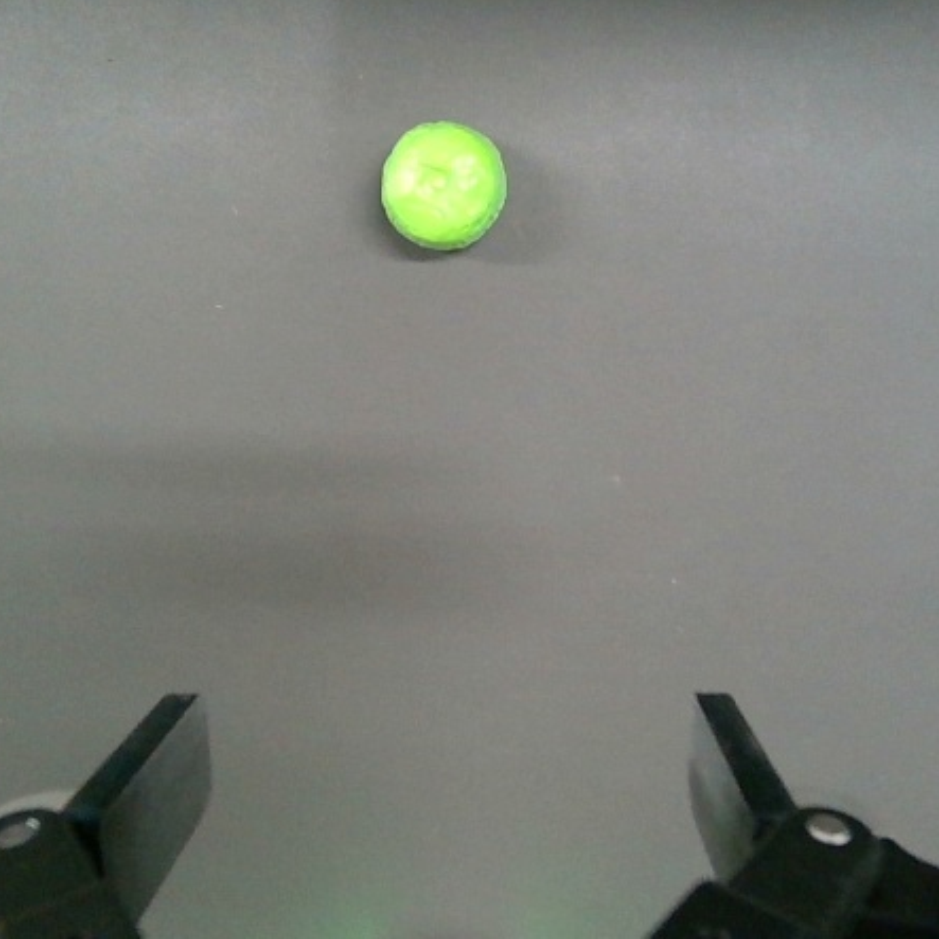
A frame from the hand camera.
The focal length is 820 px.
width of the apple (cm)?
7.0 centimeters.

